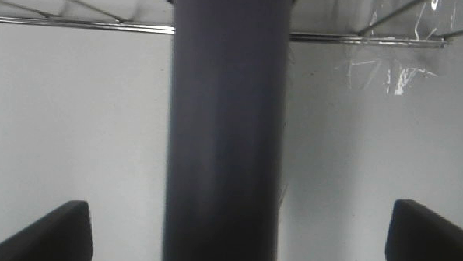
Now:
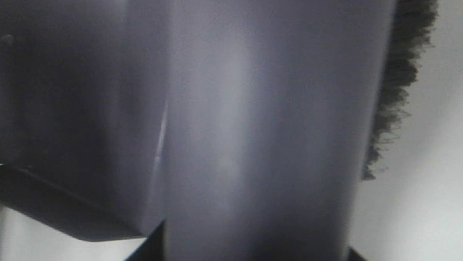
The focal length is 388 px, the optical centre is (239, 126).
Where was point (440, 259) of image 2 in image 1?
out of view
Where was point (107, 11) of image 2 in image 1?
out of view
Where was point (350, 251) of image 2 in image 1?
on the gripper
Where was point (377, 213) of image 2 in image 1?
out of view
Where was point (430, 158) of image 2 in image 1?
out of view
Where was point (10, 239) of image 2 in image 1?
out of view
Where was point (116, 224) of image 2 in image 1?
out of view
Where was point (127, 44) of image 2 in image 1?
out of view
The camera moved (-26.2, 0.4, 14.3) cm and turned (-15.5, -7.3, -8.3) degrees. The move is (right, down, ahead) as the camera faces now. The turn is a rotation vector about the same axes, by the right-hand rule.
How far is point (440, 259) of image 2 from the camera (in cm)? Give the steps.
Match in image 1: out of view, so can't triangulate
Estimated depth ≈ 15.9 cm
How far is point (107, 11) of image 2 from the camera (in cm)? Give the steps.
Match in image 1: out of view, so can't triangulate
Estimated depth ≈ 16.7 cm
